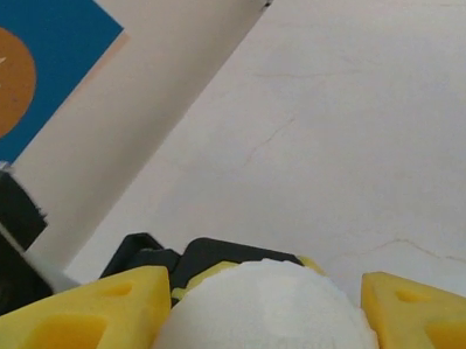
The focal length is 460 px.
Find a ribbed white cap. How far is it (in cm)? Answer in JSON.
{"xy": [266, 321], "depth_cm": 7.4}
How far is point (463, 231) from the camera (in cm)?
36.8
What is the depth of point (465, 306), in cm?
7.4
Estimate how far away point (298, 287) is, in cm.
7.9
